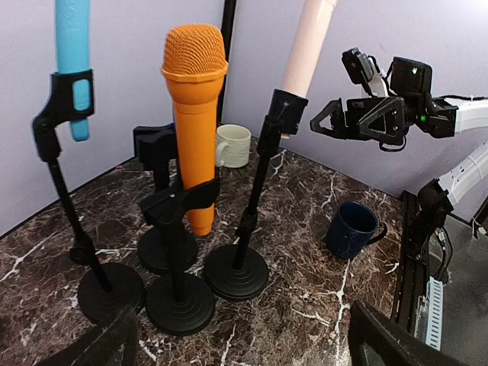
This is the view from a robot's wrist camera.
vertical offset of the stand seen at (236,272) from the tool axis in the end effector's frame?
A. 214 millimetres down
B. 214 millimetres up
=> A.
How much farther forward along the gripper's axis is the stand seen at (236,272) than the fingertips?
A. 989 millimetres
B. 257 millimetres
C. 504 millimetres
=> B.
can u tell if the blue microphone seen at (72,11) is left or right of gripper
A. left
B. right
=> A.
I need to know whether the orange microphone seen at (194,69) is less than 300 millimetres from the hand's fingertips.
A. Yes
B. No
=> A.
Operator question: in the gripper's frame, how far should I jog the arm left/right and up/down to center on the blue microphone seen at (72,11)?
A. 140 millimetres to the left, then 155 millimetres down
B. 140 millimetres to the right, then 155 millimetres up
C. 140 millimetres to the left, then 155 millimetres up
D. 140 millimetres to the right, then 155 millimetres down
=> C.
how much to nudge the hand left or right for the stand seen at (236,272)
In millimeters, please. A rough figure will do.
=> 5 millimetres to the left
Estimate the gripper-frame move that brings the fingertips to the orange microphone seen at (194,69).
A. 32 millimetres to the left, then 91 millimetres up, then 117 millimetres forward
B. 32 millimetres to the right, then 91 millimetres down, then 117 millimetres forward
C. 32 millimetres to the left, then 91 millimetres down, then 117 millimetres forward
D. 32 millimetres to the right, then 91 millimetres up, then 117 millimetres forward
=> A.
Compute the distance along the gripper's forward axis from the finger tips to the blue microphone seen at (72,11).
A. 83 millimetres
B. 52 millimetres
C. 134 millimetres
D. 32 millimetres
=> C.
